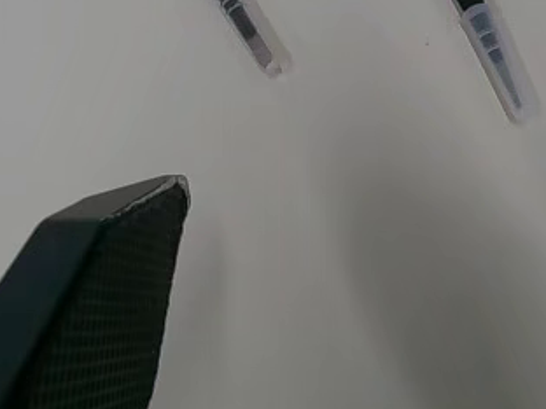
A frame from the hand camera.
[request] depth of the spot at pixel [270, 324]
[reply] 4.8 inches
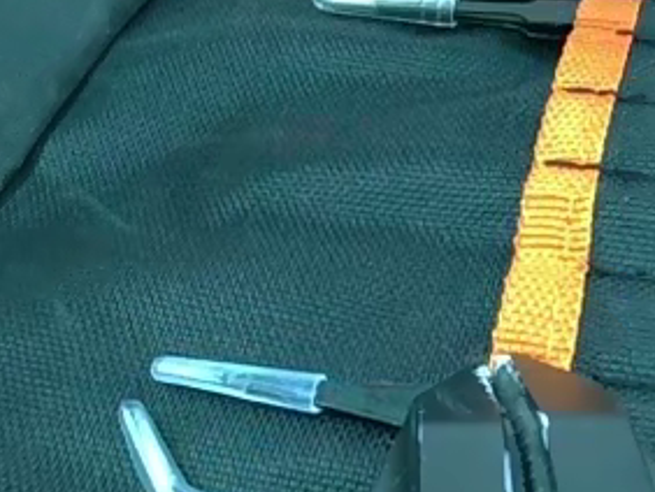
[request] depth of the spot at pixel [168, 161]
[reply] 5.9 inches
